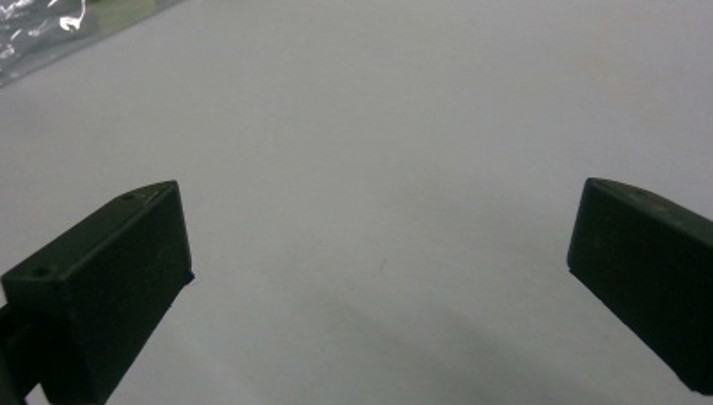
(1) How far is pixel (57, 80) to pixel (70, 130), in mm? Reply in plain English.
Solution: roughly 86 millimeters
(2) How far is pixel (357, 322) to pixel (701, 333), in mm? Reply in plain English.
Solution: roughly 94 millimeters
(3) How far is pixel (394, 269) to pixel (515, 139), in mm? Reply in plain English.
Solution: roughly 93 millimeters
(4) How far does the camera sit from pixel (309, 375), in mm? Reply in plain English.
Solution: It's 126 millimeters away.
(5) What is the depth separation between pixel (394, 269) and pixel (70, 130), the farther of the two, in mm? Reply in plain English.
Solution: My estimate is 98 millimeters.
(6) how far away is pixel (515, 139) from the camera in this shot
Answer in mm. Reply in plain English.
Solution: The camera is 189 millimeters from pixel (515, 139).
